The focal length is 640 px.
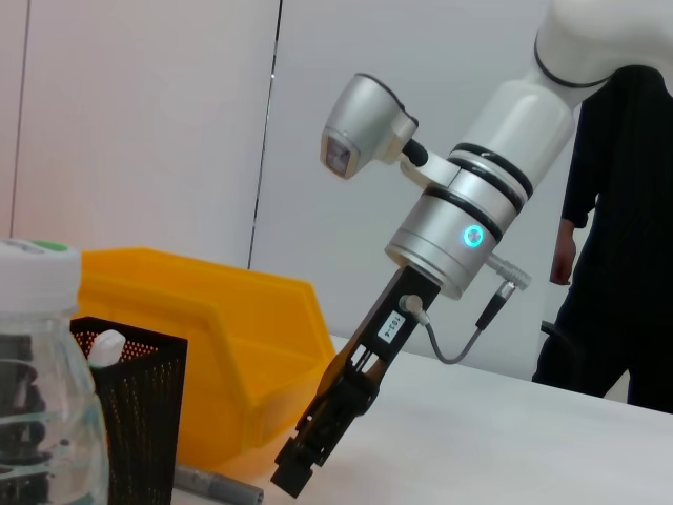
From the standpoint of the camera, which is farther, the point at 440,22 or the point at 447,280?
the point at 440,22

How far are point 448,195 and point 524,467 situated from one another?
259mm

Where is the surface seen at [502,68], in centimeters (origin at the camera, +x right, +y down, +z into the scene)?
(21.3, -23.0, 79.7)

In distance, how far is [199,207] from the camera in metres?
0.781

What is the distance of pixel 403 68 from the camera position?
0.833 metres

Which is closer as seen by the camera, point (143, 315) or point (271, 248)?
point (143, 315)

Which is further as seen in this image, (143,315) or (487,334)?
(487,334)

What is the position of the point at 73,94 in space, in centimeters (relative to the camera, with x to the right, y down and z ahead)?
(-22.6, -14.2, 57.0)

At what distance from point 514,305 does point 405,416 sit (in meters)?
0.278

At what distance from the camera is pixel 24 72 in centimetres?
51.9

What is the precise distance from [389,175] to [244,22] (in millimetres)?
265

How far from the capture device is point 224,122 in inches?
31.47

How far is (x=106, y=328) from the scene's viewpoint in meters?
0.380

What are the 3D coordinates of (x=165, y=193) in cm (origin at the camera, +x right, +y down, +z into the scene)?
(-18.3, -6.9, 71.5)

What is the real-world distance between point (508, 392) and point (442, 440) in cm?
19.0

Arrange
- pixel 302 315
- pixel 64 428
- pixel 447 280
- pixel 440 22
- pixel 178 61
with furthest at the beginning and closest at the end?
pixel 440 22 > pixel 178 61 > pixel 302 315 > pixel 447 280 > pixel 64 428

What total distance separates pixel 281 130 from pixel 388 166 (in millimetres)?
162

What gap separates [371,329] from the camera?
37.4cm

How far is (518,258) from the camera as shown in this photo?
31.60 inches

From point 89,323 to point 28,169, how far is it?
0.222 metres

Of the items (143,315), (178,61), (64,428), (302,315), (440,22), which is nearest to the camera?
(64,428)

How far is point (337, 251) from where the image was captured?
0.873 metres

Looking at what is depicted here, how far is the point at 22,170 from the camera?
0.534m
